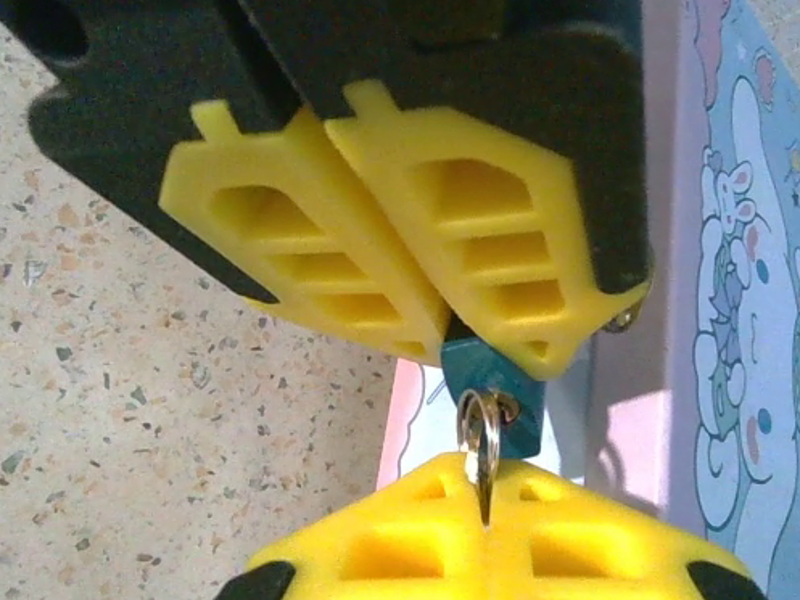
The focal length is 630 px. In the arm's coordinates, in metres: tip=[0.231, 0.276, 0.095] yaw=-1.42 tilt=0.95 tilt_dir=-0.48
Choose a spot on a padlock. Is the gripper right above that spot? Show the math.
Padlock: at (485, 373)
Going straight down, the gripper lands at: (273, 467)
Error right in the image ≈ -0.004 m
Error up in the image ≈ 0.017 m
Image right, in the arm's axes = (cos(yaw), sin(yaw)) = (cos(-1.42), sin(-1.42)) = (0.150, -0.989)
Image up, in the arm's axes = (-sin(yaw), cos(yaw)) = (0.989, 0.150)
Move = error right × image right + error up × image up = -0.004 × (0.150, -0.989) + 0.017 × (0.989, 0.150) = (0.016, 0.007) m
Target = tip + move = (0.231, 0.276) + (0.016, 0.007) = (0.247, 0.283) m
Distance to move = √(0.016² + 0.007²) = 0.017 m
Lined up (within 0.02 m)? 0.017 < 0.02, so yes
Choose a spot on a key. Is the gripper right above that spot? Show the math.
Key: at (480, 465)
Going straight down, the gripper lands at: (273, 467)
Error right in the image ≈ -0.006 m (as if seen from straight overhead; perspective puts the point's pixel right of the landing spot)
Error up in the image ≈ 0.004 m
Image right, in the arm's axes = (cos(yaw), sin(yaw)) = (cos(-1.42), sin(-1.42)) = (0.150, -0.989)
Image up, in the arm's axes = (-sin(yaw), cos(yaw)) = (0.989, 0.150)
Move = error right × image right + error up × image up = -0.006 × (0.150, -0.989) + 0.004 × (0.989, 0.150) = (0.003, 0.007) m
Target = tip + move = (0.231, 0.276) + (0.003, 0.007) = (0.234, 0.283) m
Distance to move = √(0.003² + 0.007²) = 0.008 m
Lined up (within 0.02 m)? 0.008 < 0.02, so yes
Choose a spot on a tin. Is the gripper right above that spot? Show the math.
Tin: at (750, 317)
Going straight down, the gripper lands at: (273, 467)
Error right in the image ≈ 0.074 m
Error up in the image ≈ 0.032 m
Image right, in the arm's axes = (cos(yaw), sin(yaw)) = (cos(-1.42), sin(-1.42)) = (0.150, -0.989)
Image up, in the arm's axes = (-sin(yaw), cos(yaw)) = (0.989, 0.150)
Move = error right × image right + error up × image up = 0.074 × (0.150, -0.989) + 0.032 × (0.989, 0.150) = (0.043, -0.068) m
Target = tip + move = (0.231, 0.276) + (0.043, -0.068) = (0.274, 0.208) m
Distance to move = √(0.043² + (-0.068)²) = 0.080 m
Lined up (within 0.02 m)? 0.080 ≥ 0.02, so no
